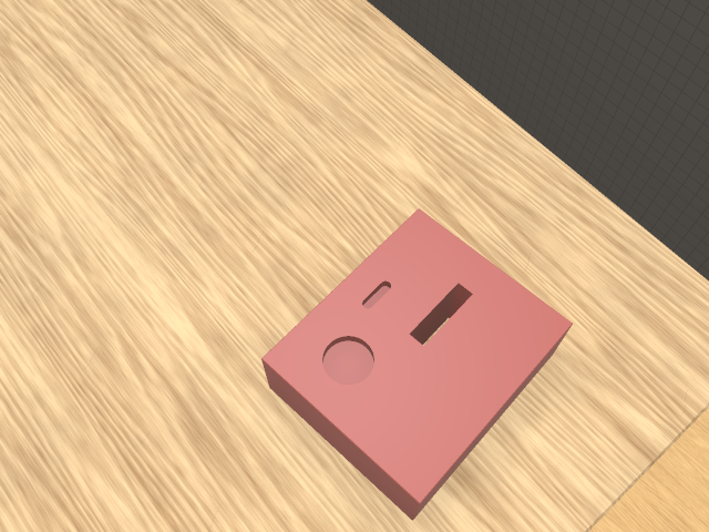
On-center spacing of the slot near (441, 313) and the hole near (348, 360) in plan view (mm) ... 72
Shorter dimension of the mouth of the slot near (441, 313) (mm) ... 13
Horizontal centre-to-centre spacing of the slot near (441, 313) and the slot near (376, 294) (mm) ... 46
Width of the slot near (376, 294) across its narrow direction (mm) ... 8
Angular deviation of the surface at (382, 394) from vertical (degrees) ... 90
